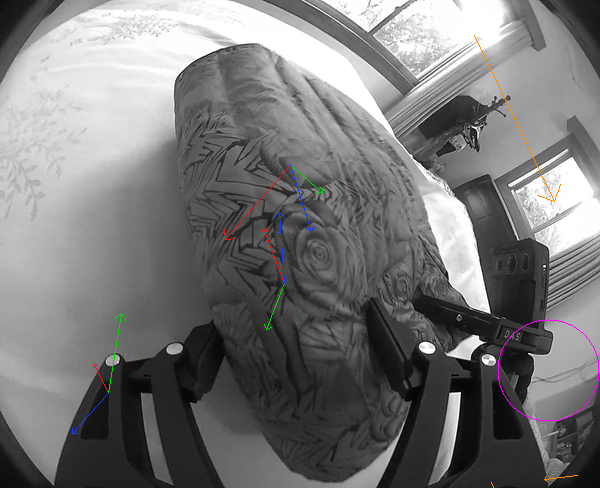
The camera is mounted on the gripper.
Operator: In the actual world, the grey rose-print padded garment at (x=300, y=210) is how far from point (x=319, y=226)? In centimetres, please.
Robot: Somewhere around 1 cm.
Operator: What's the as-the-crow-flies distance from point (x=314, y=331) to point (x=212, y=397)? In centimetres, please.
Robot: ~9 cm
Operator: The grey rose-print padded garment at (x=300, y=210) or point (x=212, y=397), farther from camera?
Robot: Point (x=212, y=397) is further.
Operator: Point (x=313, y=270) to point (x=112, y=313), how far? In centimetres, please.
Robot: ~12 cm
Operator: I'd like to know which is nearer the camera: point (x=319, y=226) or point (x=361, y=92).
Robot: Point (x=319, y=226) is closer.
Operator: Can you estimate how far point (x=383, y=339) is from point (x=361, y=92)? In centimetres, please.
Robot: About 69 cm.
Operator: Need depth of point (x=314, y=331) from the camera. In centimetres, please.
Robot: About 9 cm.
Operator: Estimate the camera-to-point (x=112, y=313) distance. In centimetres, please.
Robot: 10 cm.
